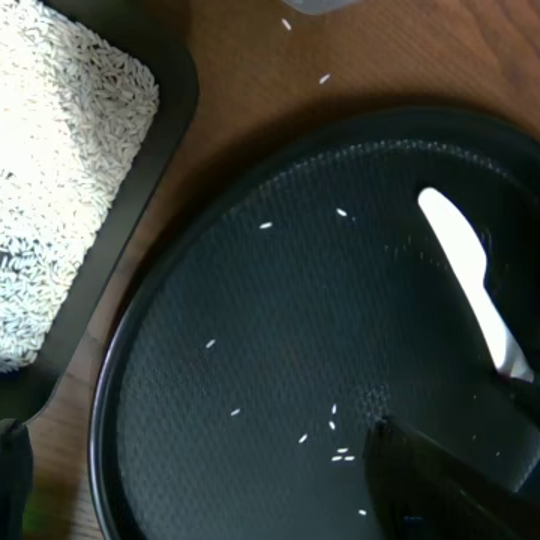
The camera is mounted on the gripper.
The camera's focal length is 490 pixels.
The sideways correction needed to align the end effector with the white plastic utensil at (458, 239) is 15.5 cm right.
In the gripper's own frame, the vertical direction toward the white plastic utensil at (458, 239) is down.
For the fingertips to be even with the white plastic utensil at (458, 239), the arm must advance 20.0 cm.
